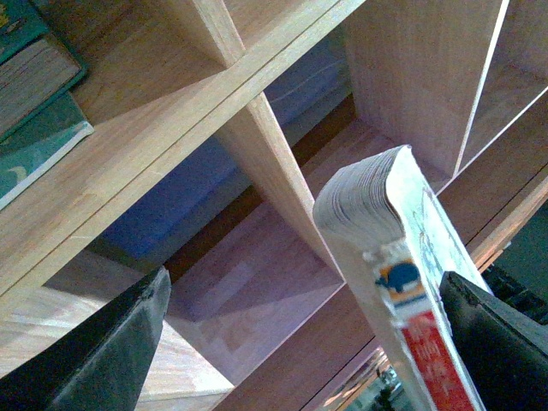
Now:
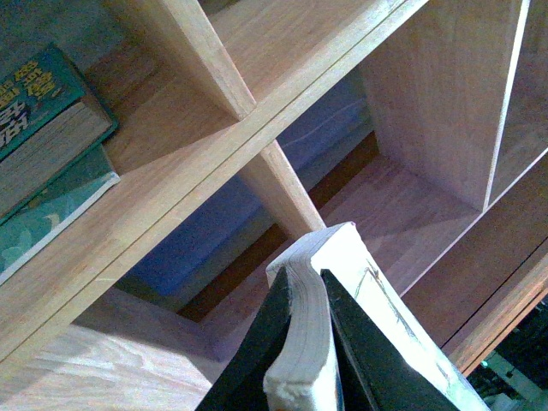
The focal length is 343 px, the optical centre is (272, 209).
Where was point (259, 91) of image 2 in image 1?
[248, 36]
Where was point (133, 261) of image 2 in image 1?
[111, 218]
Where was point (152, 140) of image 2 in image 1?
[129, 88]
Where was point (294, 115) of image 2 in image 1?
[284, 65]
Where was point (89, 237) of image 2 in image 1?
[62, 192]
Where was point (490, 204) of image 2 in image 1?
[460, 169]
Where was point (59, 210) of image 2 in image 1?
[25, 162]
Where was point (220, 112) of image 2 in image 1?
[205, 58]
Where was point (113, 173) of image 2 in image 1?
[85, 123]
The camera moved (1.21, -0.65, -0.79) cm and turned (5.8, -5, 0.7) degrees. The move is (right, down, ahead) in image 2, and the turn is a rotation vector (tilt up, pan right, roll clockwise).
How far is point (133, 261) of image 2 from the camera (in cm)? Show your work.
In image 1: (111, 218)
Lens distortion: small
With the camera's turn undone = (111, 218) rotated by (-5.8, 5, -0.7) degrees = (145, 254)
Parallax in x = 145 - 133 = 12 px
Pixels from centre = 145 - 272 = -127 px
Depth = (focal length * move right - pixels from centre * move ahead) / parallax = (343 * 1.21 - (-127) * (-0.79)) / 12 = (415.03 - 100.33) / 12 = 314.7 / 12 = 26.2 cm
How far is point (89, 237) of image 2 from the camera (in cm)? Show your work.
In image 1: (62, 192)
Lens distortion: small
With the camera's turn undone = (62, 192) rotated by (-5.8, 5, -0.7) degrees = (101, 229)
Parallax in x = 101 - 89 = 12 px
Pixels from centre = 101 - 272 = -171 px
Depth = (focal length * move right - pixels from centre * move ahead) / parallax = (343 * 1.21 - (-171) * (-0.79)) / 12 = (415.03 - 135.09) / 12 = 279.94 / 12 = 23.3 cm
